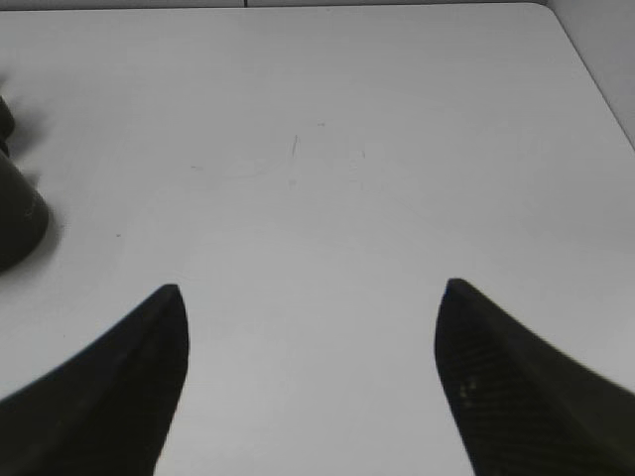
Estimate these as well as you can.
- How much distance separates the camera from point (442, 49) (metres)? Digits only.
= 0.562
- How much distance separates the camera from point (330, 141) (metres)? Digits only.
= 0.470
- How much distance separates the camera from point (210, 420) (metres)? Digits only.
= 0.313
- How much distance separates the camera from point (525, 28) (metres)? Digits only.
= 0.586
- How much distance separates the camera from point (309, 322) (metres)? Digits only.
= 0.353
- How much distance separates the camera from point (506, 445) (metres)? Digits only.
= 0.087
